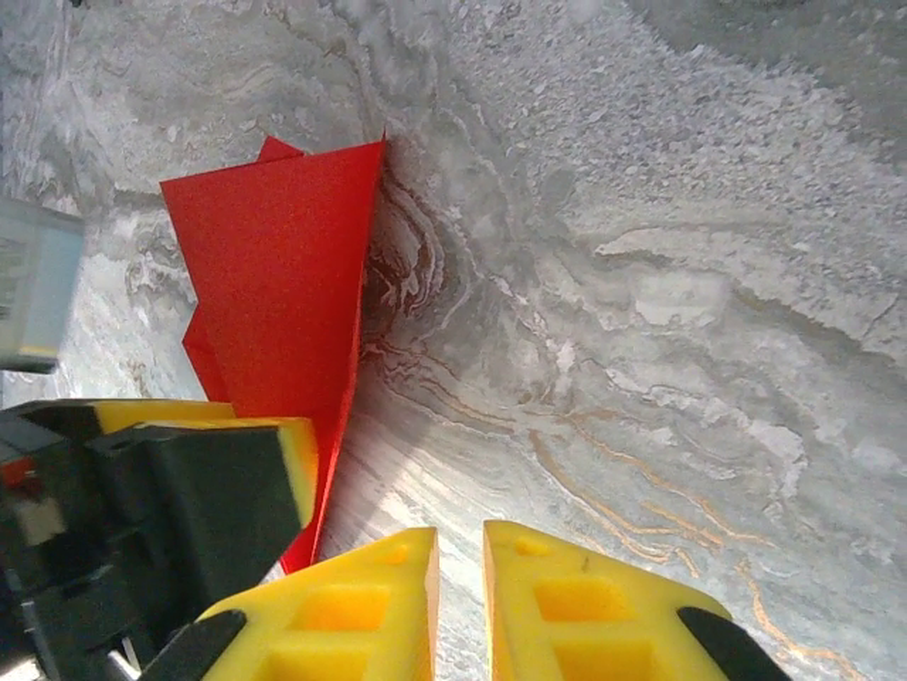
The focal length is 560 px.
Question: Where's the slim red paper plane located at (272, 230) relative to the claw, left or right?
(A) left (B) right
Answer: A

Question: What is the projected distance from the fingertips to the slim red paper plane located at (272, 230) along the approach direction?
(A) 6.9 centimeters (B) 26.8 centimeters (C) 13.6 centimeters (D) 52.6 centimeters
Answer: C

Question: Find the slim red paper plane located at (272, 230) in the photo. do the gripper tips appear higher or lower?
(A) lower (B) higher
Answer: A

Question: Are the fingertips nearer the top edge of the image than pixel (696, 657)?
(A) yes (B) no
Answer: A

